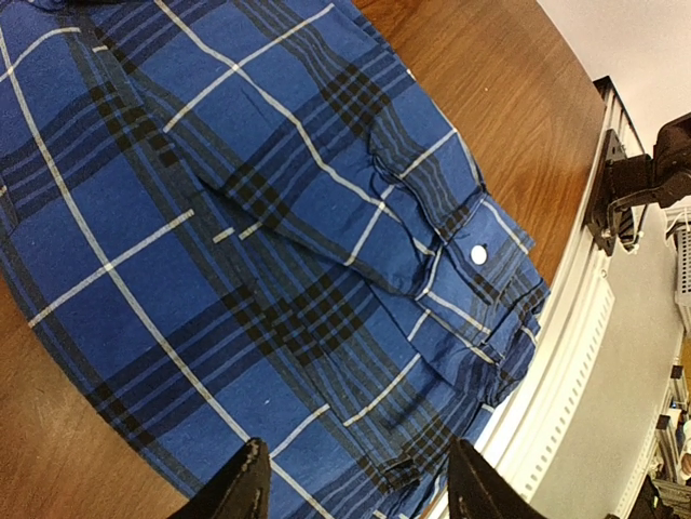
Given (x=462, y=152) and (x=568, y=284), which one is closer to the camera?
(x=462, y=152)

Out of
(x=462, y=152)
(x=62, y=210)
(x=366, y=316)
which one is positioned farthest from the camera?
(x=462, y=152)

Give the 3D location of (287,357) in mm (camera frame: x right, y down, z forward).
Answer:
(-36, 46, 187)

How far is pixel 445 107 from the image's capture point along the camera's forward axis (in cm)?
26.0

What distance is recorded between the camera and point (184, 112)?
0.163 metres

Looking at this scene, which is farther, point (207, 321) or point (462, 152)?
point (462, 152)

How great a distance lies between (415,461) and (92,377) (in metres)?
0.202

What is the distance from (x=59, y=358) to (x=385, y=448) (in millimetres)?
189

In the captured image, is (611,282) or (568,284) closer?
(568,284)

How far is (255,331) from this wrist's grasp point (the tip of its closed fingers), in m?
0.103

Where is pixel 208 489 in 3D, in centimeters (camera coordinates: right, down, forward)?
(-3.2, 4.7, 6.5)

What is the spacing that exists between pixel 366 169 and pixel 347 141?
0.021 meters

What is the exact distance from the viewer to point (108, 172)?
143 mm

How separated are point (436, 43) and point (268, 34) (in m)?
0.153

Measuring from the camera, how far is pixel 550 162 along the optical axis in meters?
0.323

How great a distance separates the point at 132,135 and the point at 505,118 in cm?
29.8

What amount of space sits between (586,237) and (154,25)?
1.423ft

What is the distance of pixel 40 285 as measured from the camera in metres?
0.126

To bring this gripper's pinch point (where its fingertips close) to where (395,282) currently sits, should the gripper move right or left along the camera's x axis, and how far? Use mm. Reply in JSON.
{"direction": "right", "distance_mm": 23}

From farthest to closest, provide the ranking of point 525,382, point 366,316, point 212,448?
point 525,382
point 366,316
point 212,448

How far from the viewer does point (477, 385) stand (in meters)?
0.224

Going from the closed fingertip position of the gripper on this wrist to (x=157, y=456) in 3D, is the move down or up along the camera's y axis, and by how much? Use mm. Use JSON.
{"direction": "down", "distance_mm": 40}

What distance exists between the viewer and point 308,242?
0.626ft

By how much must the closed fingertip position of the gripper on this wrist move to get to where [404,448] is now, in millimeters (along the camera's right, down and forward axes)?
(31, 63, 124)

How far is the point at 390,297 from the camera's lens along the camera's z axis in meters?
0.221

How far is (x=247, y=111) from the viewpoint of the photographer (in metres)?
0.178

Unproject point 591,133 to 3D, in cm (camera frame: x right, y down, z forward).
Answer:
(31.0, -18.0, 38.4)
